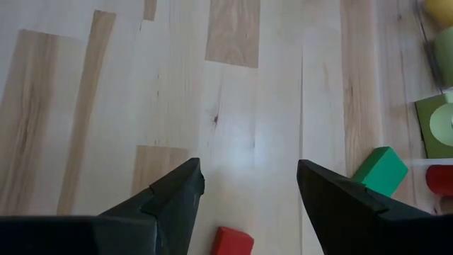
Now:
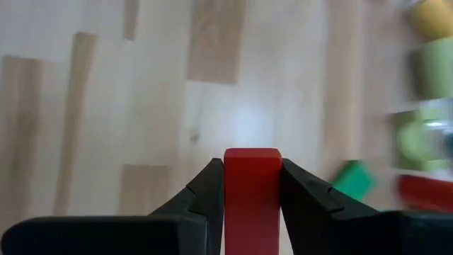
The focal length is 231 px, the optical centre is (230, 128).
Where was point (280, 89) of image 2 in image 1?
[300, 73]
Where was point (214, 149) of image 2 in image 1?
[235, 133]
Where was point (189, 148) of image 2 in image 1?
[208, 130]
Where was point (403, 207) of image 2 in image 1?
[433, 199]
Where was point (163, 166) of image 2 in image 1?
[181, 149]
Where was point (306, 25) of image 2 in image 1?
[323, 13]
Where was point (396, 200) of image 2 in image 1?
[428, 193]
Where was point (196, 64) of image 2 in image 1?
[215, 45]
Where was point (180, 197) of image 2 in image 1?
on the gripper
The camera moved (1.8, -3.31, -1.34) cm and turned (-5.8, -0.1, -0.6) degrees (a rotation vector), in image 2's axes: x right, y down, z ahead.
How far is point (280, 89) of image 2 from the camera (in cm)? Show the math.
Match in image 1: (300, 73)
Lens distortion: small
Without the rotation = (300, 73) rotated by (5.8, 0.1, 0.6) degrees = (303, 48)
Disparity in y = 48 − 89 = -41 px
Pixels from centre = 48 − 128 = -80 px
Depth = (focal length × move down − pixels from centre × move ahead) / disparity = (231 × (-3.31) − (-80) × (-1.34)) / (-41) = (-764.61 − 107.2) / (-41) = -871.81 / (-41) = 21.3 cm
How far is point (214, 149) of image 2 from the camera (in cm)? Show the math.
Match in image 1: (235, 133)
Lens distortion: small
Without the rotation = (235, 133) rotated by (5.8, 0.1, 0.6) degrees = (235, 110)
Disparity in y = 110 − 149 = -39 px
Pixels from centre = 110 − 128 = -18 px
Depth = (focal length × move down − pixels from centre × move ahead) / disparity = (231 × (-3.31) − (-18) × (-1.34)) / (-39) = (-764.61 − 24.12) / (-39) = -788.73 / (-39) = 20.2 cm
